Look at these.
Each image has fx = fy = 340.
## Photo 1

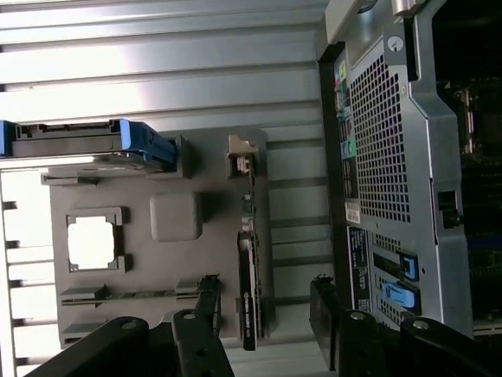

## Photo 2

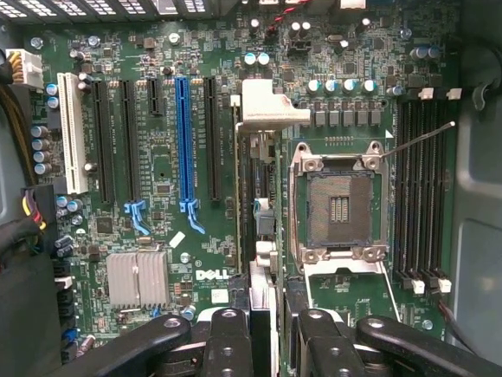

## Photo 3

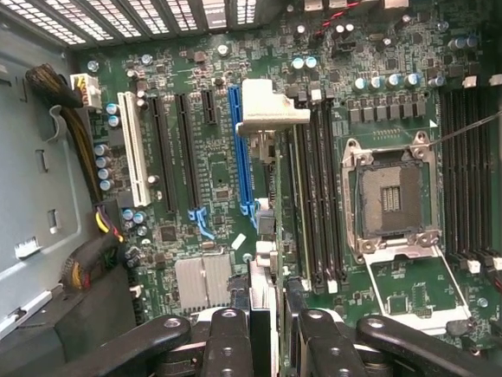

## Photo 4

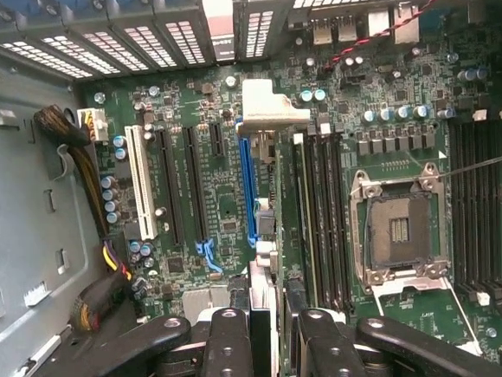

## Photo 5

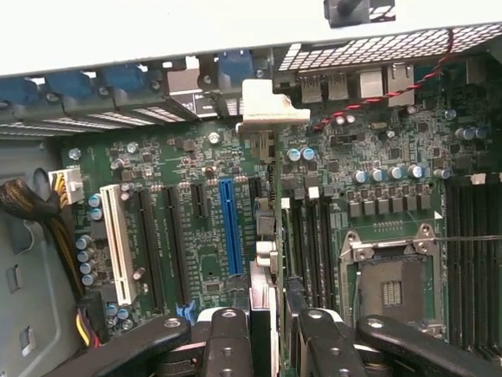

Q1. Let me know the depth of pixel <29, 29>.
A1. 9 cm

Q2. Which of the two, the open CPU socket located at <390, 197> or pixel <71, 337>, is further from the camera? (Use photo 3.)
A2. The open CPU socket located at <390, 197>

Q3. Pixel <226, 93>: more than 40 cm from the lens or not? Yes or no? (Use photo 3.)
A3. No

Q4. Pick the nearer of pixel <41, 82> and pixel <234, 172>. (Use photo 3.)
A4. Pixel <41, 82>

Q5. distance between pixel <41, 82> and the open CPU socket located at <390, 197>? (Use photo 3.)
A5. 26 cm

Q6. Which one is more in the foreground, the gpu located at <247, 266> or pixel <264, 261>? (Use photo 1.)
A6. The gpu located at <247, 266>

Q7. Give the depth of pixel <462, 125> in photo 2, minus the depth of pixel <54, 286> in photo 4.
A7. 6 cm

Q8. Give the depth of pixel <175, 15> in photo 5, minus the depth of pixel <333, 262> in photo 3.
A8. -19 cm

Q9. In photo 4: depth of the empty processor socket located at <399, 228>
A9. 27 cm

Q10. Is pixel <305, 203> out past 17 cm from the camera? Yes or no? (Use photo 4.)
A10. Yes

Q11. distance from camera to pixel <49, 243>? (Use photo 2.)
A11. 25 cm

